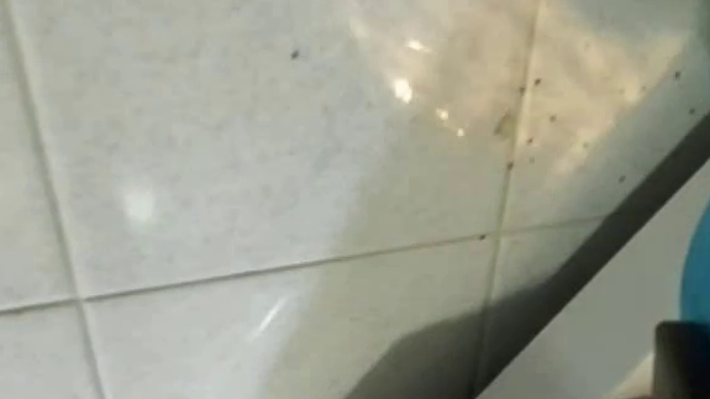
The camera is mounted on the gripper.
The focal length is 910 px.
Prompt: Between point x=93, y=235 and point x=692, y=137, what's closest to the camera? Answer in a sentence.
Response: Of the two, point x=93, y=235 and point x=692, y=137, the one nearest the camera is point x=93, y=235.

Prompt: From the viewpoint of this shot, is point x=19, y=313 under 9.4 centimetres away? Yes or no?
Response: No

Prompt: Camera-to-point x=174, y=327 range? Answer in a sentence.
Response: The camera sees point x=174, y=327 at a depth of 23.8 centimetres.

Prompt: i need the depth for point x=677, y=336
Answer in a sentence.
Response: The estimated depth of point x=677, y=336 from the camera is 15.1 centimetres.

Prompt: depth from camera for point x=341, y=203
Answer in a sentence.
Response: Point x=341, y=203 sits 22.9 centimetres from the camera.

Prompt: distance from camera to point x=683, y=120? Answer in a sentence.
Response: The camera depth at point x=683, y=120 is 24.5 centimetres.

